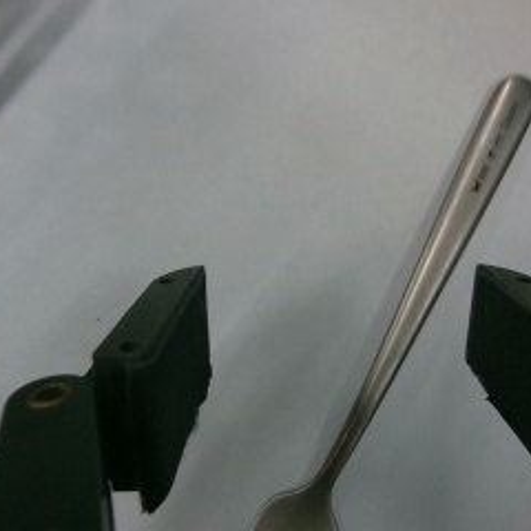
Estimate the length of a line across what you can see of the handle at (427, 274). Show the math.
True size ≈ 13.1 cm
Opposite edges: (322, 485), (526, 78)
Size in pixels = √((526 − 322)² + (485 − 78)²) = 455 px
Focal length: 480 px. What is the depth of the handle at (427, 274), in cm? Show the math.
Distance from the camera = focal length × true size ÷ size in pixels = 480 × 13.1 ÷ 455 = 13.8 cm
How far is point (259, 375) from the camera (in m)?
0.13
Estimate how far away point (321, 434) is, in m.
0.13
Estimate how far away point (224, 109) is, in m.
0.14
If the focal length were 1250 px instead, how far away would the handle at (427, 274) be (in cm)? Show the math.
Distance from the camera = focal length × true size ÷ size in pixels = 1250 × 13.1 ÷ 455 = 36.0 cm
